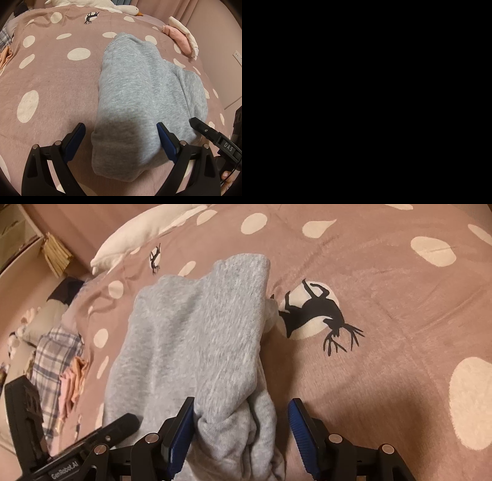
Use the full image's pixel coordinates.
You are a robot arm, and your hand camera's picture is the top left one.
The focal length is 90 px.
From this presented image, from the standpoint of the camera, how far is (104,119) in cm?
9.2

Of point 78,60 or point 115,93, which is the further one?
point 78,60

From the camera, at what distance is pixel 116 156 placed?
0.241 ft

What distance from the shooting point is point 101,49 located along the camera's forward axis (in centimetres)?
24.9

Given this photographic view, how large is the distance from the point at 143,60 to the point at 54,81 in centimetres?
17.7

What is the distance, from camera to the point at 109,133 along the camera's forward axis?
0.09 m

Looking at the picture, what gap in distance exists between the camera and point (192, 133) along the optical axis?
0.370ft

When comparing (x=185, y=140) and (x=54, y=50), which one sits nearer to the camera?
(x=185, y=140)

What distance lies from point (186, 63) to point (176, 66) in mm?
308

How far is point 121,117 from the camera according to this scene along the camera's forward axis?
3.45 inches

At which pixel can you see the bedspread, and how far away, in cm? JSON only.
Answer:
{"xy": [53, 83], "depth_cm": 14.8}

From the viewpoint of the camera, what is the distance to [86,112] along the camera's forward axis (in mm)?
137

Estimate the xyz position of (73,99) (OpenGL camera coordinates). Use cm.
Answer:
(-8.0, -0.2, -14.3)

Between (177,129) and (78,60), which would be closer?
(177,129)

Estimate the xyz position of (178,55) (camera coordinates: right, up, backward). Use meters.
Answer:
(0.309, 0.236, -0.391)

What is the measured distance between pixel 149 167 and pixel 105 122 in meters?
0.07

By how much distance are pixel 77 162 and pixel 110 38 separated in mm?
388

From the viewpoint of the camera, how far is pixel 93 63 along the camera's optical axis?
0.20 m
